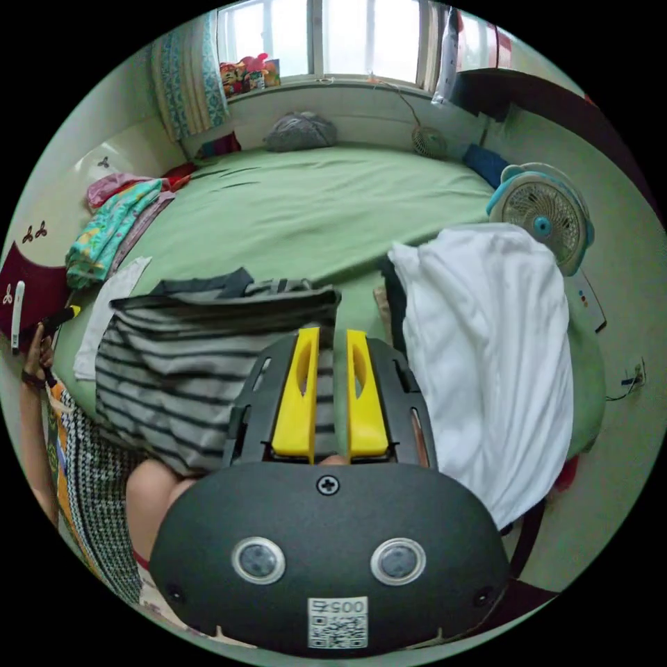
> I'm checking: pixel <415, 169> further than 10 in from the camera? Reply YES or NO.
YES
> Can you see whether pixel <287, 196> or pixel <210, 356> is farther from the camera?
pixel <287, 196>
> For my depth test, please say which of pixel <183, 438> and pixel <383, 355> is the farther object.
pixel <183, 438>
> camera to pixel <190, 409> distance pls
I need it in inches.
about 8.4 in
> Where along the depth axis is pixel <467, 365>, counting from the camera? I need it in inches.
about 4.2 in
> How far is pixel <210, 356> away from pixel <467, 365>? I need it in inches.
about 10.9 in
